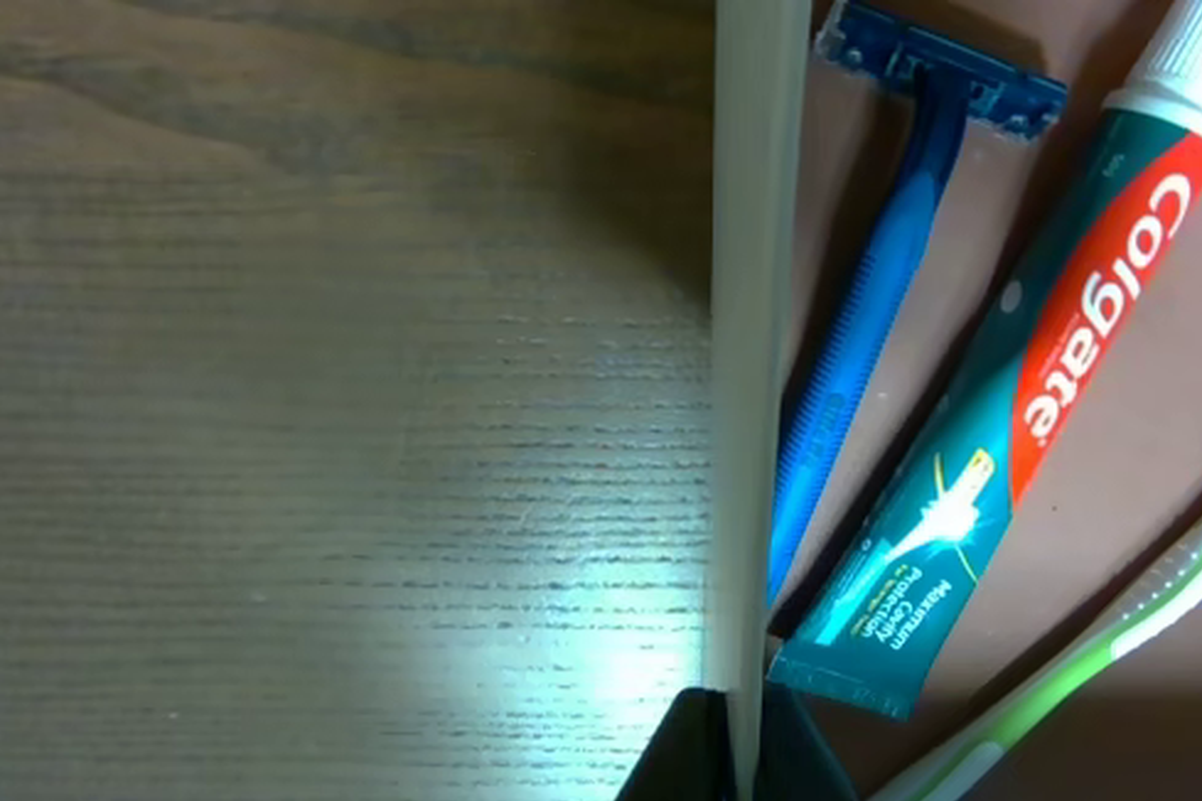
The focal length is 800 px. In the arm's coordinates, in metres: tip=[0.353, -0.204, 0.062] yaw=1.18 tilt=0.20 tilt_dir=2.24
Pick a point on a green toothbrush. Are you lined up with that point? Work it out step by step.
Green toothbrush: at (1181, 590)
Where the gripper would land: (681, 512)
Offset right in the picture ≈ 0.107 m
Offset up in the picture ≈ -0.018 m
Picture right, in the arm's axes = (cos(yaw), sin(yaw)) = (cos(1.18), sin(1.18)) = (0.381, 0.925)
Picture up, in the arm's axes = (-sin(yaw), cos(yaw)) = (-0.925, 0.381)
Move = offset right × picture right + offset up × picture up = 0.107 × (0.381, 0.925) + (-0.018) × (-0.925, 0.381) = (0.057, 0.092) m
Goal = tip + move = (0.353, -0.204) + (0.057, 0.092) = (0.410, -0.112) m
Length of the move = √(0.057² + 0.092²) = 0.108 m
Lined up (within 0.02 m)? 0.108 ≥ 0.02, so no
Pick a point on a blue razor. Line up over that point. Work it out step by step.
Blue razor: at (873, 293)
Where the gripper would land: (681, 512)
Offset right in the picture ≈ 0.034 m
Offset up in the picture ≈ 0.045 m
Picture right, in the arm's axes = (cos(yaw), sin(yaw)) = (cos(1.18), sin(1.18)) = (0.381, 0.925)
Picture up, in the arm's axes = (-sin(yaw), cos(yaw)) = (-0.925, 0.381)
Move = offset right × picture right + offset up × picture up = 0.034 × (0.381, 0.925) + 0.045 × (-0.925, 0.381) = (-0.029, 0.049) m
Goal = tip + move = (0.353, -0.204) + (-0.029, 0.049) = (0.324, -0.155) m
Length of the move = √((-0.029)² + 0.049²) = 0.057 m
Lined up to begin with (within 0.02 m)? 0.057 ≥ 0.02, so no
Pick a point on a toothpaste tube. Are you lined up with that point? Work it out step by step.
Toothpaste tube: at (1036, 369)
Where the gripper would land: (681, 512)
Offset right in the picture ≈ 0.062 m
Offset up in the picture ≈ 0.032 m
Picture right, in the arm's axes = (cos(yaw), sin(yaw)) = (cos(1.18), sin(1.18)) = (0.381, 0.925)
Picture up, in the arm's axes = (-sin(yaw), cos(yaw)) = (-0.925, 0.381)
Move = offset right × picture right + offset up × picture up = 0.062 × (0.381, 0.925) + 0.032 × (-0.925, 0.381) = (-0.006, 0.070) m
Goal = tip + move = (0.353, -0.204) + (-0.006, 0.070) = (0.347, -0.134) m
Length of the move = √((-0.006)² + 0.070²) = 0.070 m
Lined up (within 0.02 m)? 0.070 ≥ 0.02, so no
